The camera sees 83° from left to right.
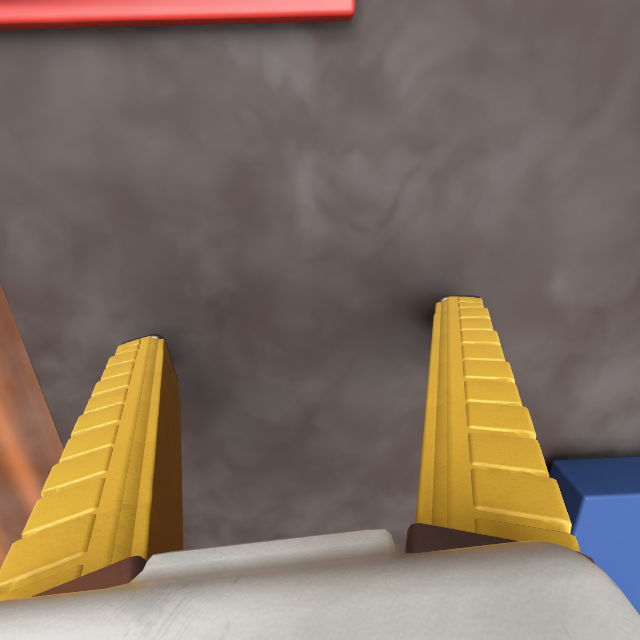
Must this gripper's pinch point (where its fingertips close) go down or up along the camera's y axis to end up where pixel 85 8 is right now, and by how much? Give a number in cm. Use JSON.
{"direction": "up", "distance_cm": 12.1}

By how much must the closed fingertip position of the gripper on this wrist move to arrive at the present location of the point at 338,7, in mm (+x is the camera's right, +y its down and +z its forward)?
(15, -123, -39)

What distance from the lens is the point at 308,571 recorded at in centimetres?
4.5

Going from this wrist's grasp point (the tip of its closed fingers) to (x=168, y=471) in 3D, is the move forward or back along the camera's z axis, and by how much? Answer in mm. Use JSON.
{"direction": "back", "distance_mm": 71}

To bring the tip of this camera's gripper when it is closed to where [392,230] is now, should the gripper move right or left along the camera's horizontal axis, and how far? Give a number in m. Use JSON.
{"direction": "right", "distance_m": 0.042}

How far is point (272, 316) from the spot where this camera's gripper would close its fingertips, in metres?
0.023

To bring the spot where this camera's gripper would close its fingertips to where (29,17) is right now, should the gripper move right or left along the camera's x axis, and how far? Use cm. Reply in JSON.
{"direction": "left", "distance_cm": 9.6}

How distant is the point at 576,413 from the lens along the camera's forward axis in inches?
8.11

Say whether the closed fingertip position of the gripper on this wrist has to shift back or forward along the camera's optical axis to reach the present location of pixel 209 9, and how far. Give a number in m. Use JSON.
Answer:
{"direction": "back", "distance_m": 0.040}

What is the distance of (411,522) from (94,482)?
21.5 cm

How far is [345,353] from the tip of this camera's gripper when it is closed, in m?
0.031

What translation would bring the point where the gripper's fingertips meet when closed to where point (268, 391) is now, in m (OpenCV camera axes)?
(-0.020, 0.029, 0.028)

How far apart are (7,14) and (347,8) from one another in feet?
0.397

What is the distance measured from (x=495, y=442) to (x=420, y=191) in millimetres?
120

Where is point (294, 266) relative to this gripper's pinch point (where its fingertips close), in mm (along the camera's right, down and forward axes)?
(-4, -36, 3)

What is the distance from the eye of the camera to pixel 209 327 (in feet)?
0.596

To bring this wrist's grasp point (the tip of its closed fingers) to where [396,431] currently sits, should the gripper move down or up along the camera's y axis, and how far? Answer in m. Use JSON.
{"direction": "down", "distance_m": 0.054}

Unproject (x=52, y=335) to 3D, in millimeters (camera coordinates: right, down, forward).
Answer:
(-135, 8, 181)

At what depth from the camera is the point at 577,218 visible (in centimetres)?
16.6

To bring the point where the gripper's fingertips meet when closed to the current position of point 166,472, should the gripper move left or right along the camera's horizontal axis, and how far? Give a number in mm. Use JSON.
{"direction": "left", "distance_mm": 32}
